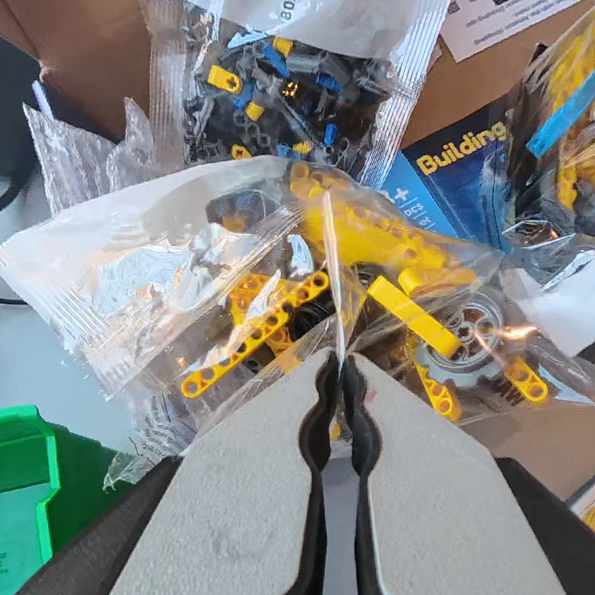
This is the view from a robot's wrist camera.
The camera is separated from the blue box seen at x=438, y=190 by 29.6 cm.
The surface at x=365, y=158 has a depth from the camera of 29.2 cm.
The camera is separated from the surface at x=124, y=319 by 17.6 cm.
Straight-line distance, the blue box seen at x=438, y=190 to the surface at x=585, y=483: 16.7 cm.
Measured from the camera, the surface at x=263, y=89 is 28.2 cm away.
The surface at x=329, y=147 lies at roughly 28.6 cm from the camera.
In this image, the depth of the surface at x=190, y=555 is roughly 7.3 cm.
As the crow flies, the surface at x=124, y=319 to the surface at x=190, y=555 is 11.4 cm.
